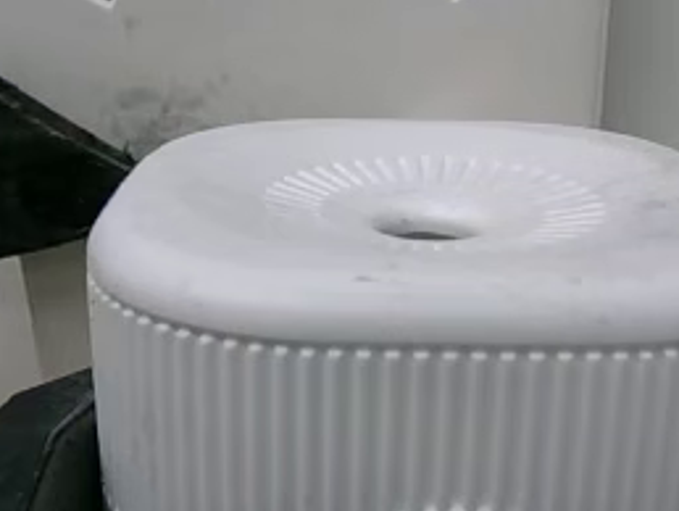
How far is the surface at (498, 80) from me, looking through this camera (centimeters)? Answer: 13.8 cm.
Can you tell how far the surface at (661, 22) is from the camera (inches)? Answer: 6.1 in.
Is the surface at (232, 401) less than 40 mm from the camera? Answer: No.
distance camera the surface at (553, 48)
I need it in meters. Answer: 0.135 m.
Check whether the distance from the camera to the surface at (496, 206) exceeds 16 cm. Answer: No.
